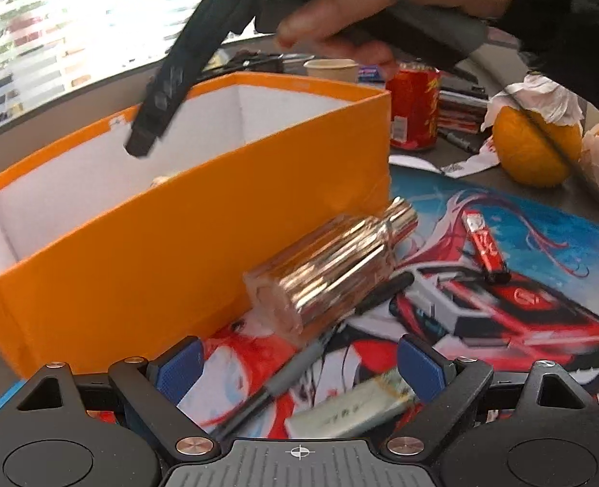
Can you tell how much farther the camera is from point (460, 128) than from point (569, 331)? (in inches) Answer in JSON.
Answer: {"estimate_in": 11.1}
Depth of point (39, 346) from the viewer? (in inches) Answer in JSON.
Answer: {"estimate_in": 5.0}
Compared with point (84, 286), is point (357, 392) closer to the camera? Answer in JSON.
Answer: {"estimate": false}
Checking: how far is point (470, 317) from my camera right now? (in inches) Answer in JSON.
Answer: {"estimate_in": 7.9}
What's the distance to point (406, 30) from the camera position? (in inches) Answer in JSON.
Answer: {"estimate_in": 6.2}
